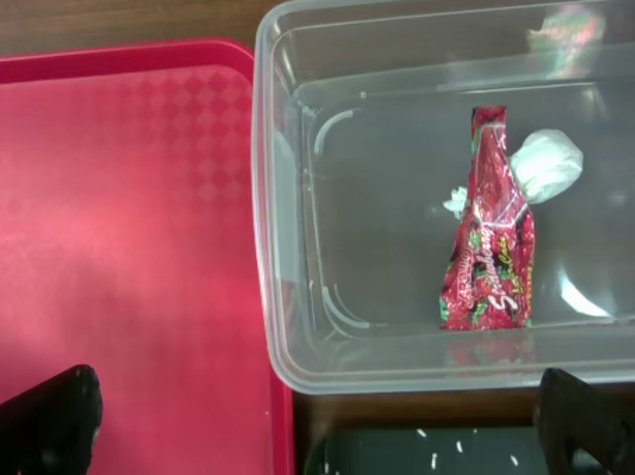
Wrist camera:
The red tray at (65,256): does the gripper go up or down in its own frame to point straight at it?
It's down in the gripper's frame.
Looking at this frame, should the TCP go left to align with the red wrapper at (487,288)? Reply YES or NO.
NO
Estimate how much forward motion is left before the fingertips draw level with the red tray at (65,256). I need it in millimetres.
Something like 201 millimetres.
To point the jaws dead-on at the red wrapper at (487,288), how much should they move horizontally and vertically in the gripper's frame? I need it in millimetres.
It's 100 millimetres right and 77 millimetres down.
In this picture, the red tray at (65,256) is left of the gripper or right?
I'd say left.
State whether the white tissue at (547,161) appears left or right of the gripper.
I'd say right.
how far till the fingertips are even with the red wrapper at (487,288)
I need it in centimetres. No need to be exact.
The red wrapper at (487,288): 16 centimetres.
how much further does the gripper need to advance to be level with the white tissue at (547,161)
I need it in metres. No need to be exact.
Close to 0.19 metres.
